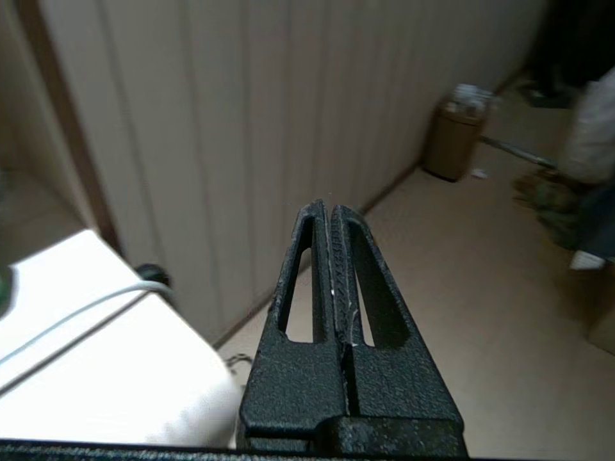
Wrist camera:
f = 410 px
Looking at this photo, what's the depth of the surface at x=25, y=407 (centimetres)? around 24.2 cm
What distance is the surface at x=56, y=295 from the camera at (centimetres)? around 30.9 cm
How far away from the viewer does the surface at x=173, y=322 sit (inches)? around 11.5 in
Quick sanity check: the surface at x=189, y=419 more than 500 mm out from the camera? no
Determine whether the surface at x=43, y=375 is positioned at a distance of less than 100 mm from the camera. no
